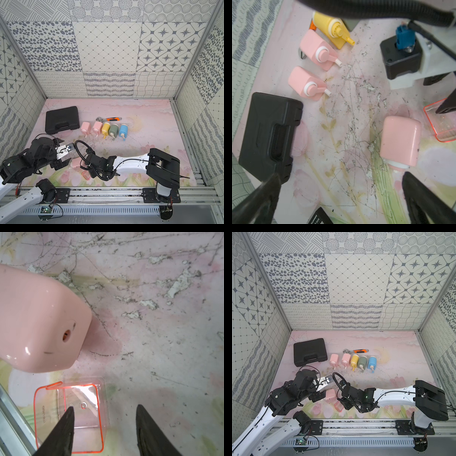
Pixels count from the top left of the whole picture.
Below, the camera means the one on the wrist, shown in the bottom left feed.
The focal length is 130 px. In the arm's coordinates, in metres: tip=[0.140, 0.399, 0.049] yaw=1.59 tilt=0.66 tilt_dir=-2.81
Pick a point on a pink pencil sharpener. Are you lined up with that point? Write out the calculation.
Pink pencil sharpener: pixel (27, 317)
Spot straight below the gripper: (112, 400)
Error right in the image ~ -0.032 m
Error up in the image ~ 0.058 m
Image right, in the arm's axes = (cos(yaw), sin(yaw)) = (cos(1.59), sin(1.59)) = (-0.019, 1.000)
Image up, in the arm's axes = (-sin(yaw), cos(yaw)) = (-1.000, -0.019)
Move = error right * image right + error up * image up = -0.032 * (-0.019, 1.000) + 0.058 * (-1.000, -0.019) = (-0.057, -0.033) m
Target = tip + move = (0.140, 0.399) + (-0.057, -0.033) = (0.083, 0.366) m
Length of the move = sqrt((-0.057)**2 + (-0.033)**2) = 0.066 m
Lined up (within 0.02 m)? 0.066 >= 0.02, so no
